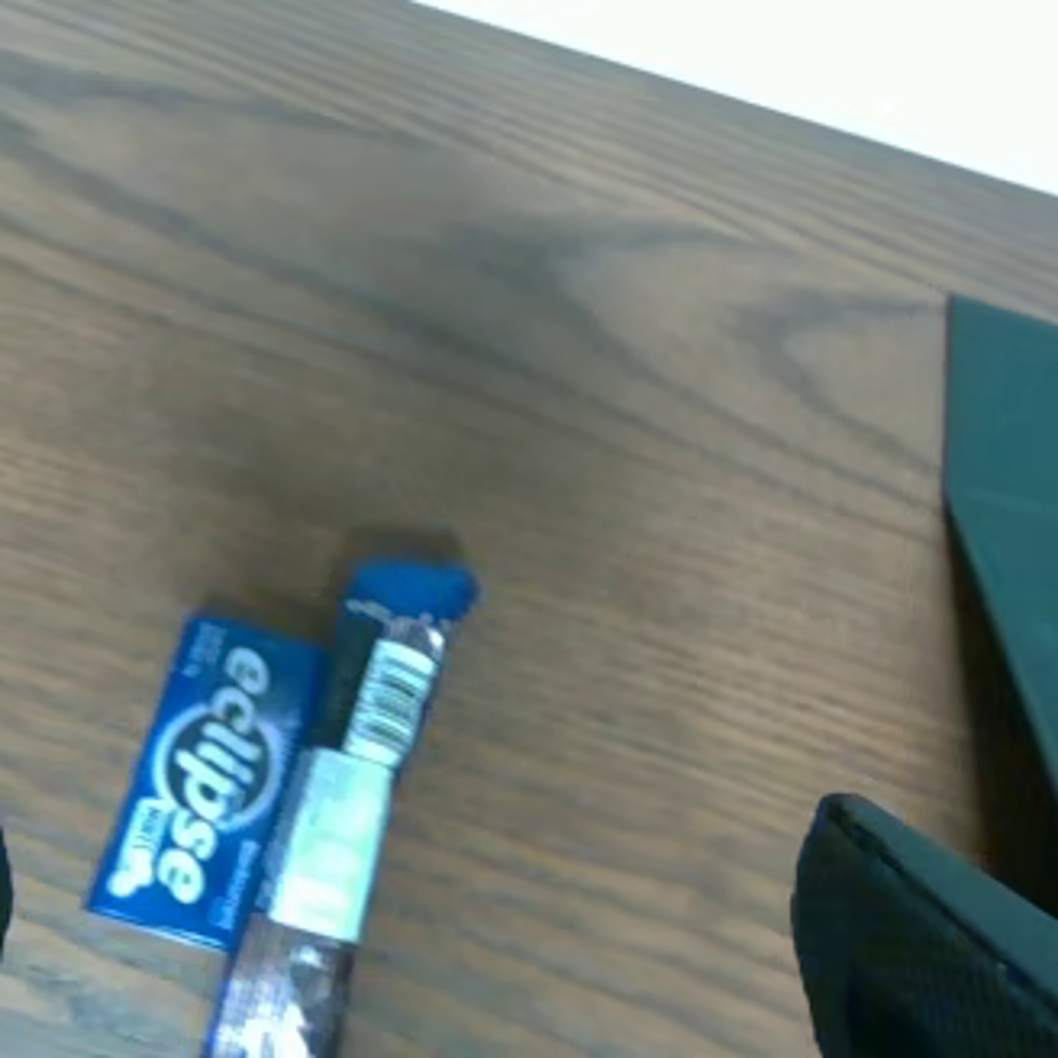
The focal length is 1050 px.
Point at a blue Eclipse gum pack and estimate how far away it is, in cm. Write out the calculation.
Location: (182, 862)
Edge pixels: (159, 933), (260, 630)
Size in the image = √((260 − 159)² + (933 − 630)²) = 319 px
Actual size ≈ 7.6 cm
Depth = focal length × actual size / size in the image = 1050 × 7.6 / 319 = 25.0 cm
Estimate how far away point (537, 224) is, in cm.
36.0
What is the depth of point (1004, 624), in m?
0.299
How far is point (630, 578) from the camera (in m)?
0.317
